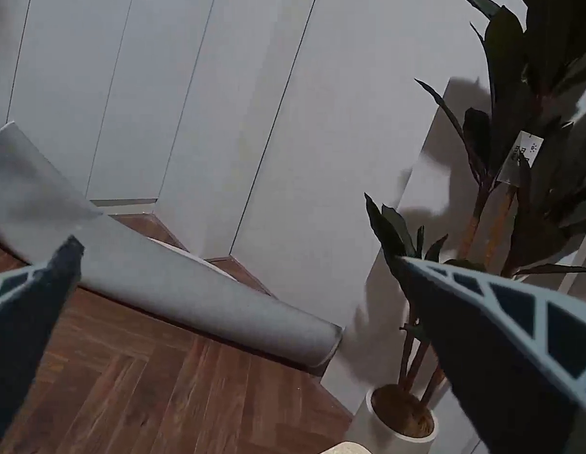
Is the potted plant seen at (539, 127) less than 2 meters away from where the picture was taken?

Yes

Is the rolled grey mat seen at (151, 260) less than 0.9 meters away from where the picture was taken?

No

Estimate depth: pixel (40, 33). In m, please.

Pixel (40, 33) is at a depth of 1.57 meters.

